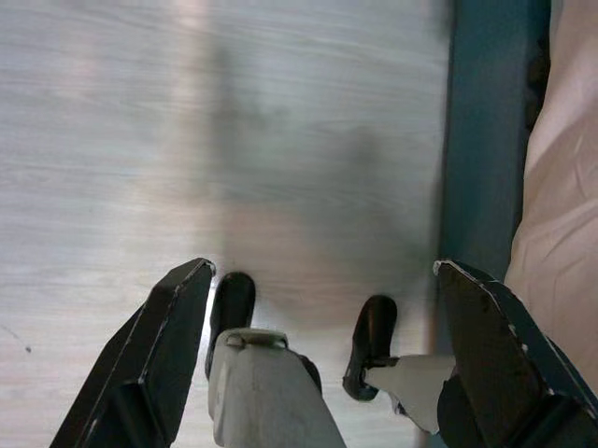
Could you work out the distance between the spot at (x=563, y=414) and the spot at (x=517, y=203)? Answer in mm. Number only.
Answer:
503
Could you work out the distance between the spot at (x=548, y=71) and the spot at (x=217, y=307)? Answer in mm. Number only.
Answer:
557
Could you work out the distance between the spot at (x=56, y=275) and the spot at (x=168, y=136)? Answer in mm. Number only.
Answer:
268
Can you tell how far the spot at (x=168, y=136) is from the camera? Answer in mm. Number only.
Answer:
598
